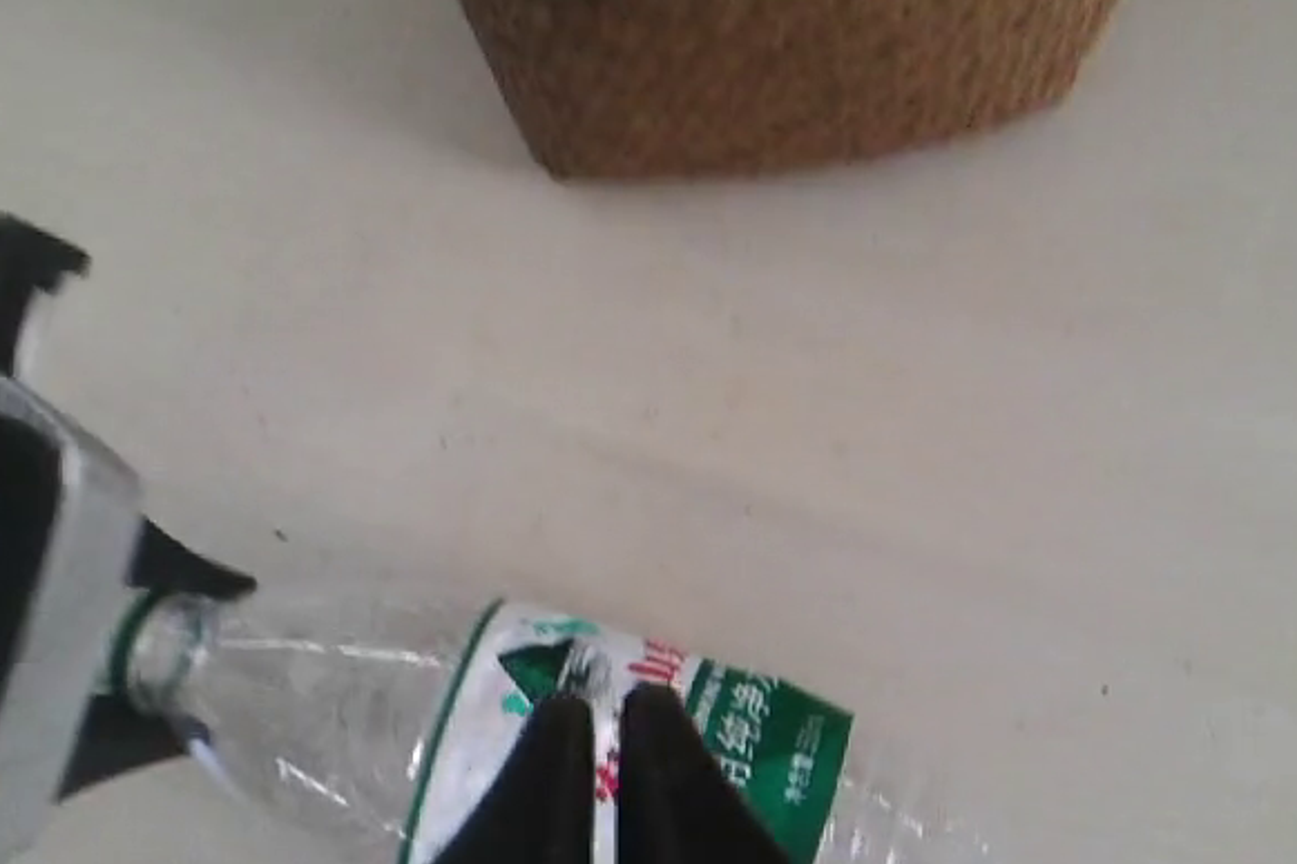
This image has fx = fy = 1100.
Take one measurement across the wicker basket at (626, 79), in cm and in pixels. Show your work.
Actual size ≈ 16.5 cm
Edge pixels: (498, 81), (1072, 81)
Apparent size = 1072 − 498 = 574 px
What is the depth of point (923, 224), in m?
0.331
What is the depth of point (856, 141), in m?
0.318
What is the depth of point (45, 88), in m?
0.416
